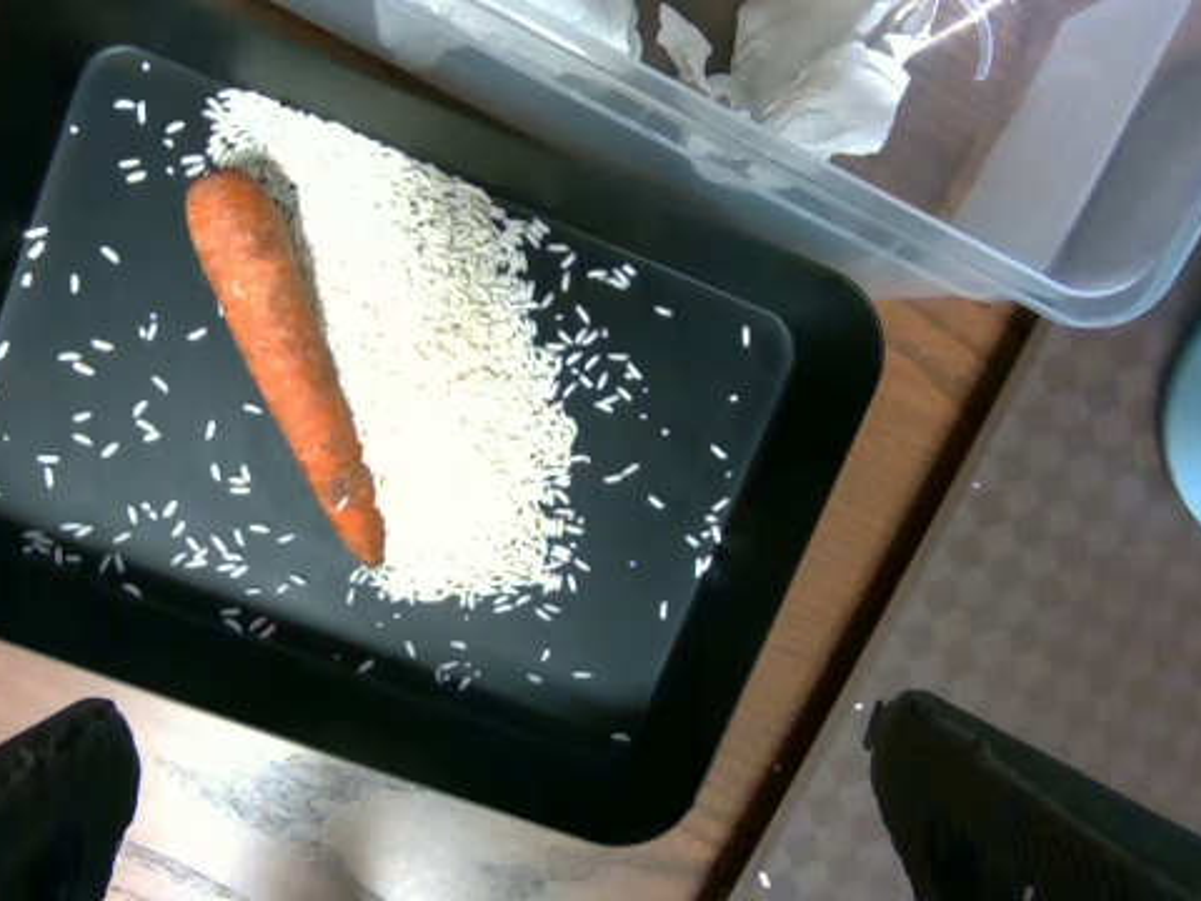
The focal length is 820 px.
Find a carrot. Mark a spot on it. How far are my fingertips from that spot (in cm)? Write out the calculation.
Where the fingertips would meet: at (488, 740), depth ≈ 9.5 cm
Carrot: at (236, 223), depth ≈ 23.5 cm
Ahead = object depth - fingertip depth = 23.5 - 9.5 = 14.0 cm
Right of the fingertips ≈ -7.4 cm
Down from the fingertips ≈ -10.0 cm
Straight-line distance = sqrt(ahead^2 + right^2 + down^2) = sqrt(14.0^2 + (-7.4)^2 + (-10.0)^2) = 18.7 cm
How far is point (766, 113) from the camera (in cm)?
23.9
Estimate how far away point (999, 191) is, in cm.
25.4
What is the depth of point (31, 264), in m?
0.258
